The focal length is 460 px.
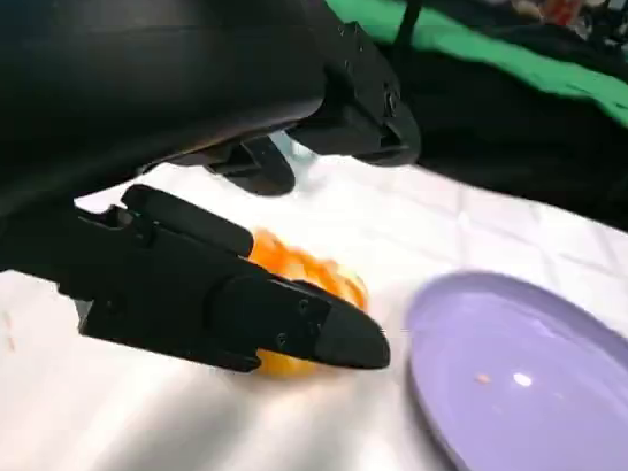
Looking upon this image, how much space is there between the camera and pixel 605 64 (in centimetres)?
90.3

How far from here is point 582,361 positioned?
32.2 centimetres

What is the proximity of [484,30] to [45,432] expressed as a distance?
958mm

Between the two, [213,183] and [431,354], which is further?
[213,183]

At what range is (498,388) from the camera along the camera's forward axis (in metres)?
0.291

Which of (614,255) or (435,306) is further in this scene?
(614,255)

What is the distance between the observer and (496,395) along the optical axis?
0.940 feet

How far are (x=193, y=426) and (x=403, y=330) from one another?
149mm

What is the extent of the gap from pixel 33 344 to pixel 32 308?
0.026m

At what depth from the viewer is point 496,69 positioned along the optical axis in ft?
2.316

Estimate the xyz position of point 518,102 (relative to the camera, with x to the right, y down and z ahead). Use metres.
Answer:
(0.330, -0.216, 0.713)

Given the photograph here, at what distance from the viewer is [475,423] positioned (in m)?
0.265

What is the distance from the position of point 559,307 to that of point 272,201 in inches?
9.88

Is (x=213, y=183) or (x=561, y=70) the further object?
(x=561, y=70)

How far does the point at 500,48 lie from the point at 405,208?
1.787 ft

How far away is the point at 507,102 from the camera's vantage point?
71.7 cm

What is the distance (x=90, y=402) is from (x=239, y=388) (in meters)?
0.073

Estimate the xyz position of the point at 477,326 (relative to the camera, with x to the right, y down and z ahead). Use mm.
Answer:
(121, 68, 329)

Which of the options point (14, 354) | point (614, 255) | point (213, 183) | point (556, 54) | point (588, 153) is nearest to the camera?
point (14, 354)

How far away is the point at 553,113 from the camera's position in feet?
2.315

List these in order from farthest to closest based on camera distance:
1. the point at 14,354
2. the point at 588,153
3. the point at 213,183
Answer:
the point at 588,153 → the point at 213,183 → the point at 14,354

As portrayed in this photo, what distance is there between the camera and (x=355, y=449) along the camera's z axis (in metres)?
0.240

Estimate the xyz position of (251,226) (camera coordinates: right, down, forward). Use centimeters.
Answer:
(-5.0, -0.7, 36.9)
